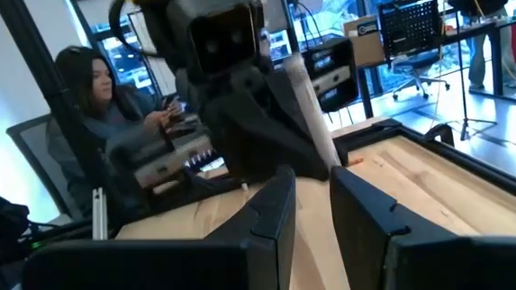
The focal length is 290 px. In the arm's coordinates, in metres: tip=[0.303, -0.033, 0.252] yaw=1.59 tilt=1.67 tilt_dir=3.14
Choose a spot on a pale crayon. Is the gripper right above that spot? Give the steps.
Pale crayon: pixel (316, 122)
Where the gripper would land: below the image
Error right in the image ≈ 0.006 m
Error up in the image ≈ 0.030 m
Image right, in the arm's axes = (cos(yaw), sin(yaw)) = (cos(1.59), sin(1.59)) = (-0.019, 1.000)
Image up, in the arm's axes = (-sin(yaw), cos(yaw)) = (-1.000, -0.019)
Move = error right · image right + error up · image up = 0.006 · (-0.019, 1.000) + 0.030 · (-1.000, -0.019) = (-0.030, 0.005) m
Target = tip + move = (0.303, -0.033) + (-0.030, 0.005) = (0.273, -0.028) m
Length of the move = √((-0.030)² + 0.005²) = 0.030 m
Lined up (within 0.02 m)? 0.030 ≥ 0.02, so no
